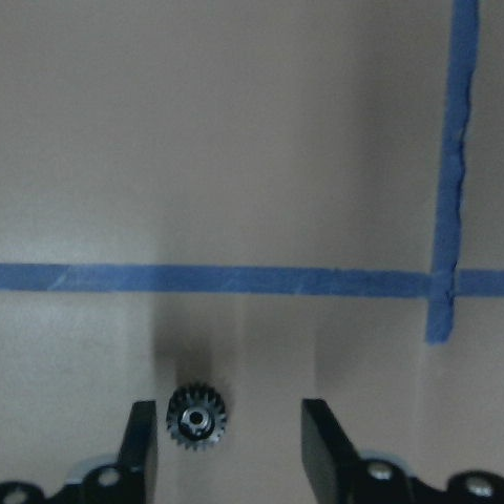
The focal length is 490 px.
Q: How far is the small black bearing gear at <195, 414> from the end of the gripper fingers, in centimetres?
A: Approximately 2.1 cm.
